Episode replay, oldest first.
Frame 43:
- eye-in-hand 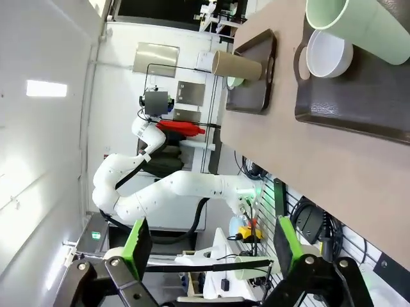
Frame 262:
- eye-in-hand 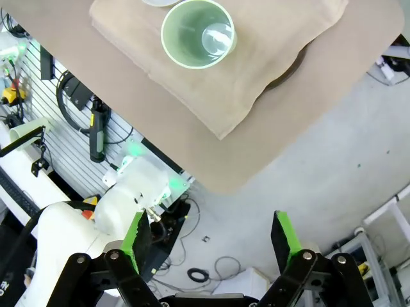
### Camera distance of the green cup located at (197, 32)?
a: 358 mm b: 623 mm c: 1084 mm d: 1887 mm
a

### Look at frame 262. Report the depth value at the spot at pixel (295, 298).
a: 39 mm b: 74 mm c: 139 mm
b

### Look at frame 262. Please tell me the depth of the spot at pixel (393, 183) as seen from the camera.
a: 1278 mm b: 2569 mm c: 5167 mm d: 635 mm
a

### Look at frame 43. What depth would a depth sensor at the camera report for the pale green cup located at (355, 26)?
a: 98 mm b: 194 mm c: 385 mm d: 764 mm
b

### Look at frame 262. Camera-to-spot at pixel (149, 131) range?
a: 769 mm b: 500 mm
b

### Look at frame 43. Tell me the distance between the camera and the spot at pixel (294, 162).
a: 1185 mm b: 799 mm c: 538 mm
c

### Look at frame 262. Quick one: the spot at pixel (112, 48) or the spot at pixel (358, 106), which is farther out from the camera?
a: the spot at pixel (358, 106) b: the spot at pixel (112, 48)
a

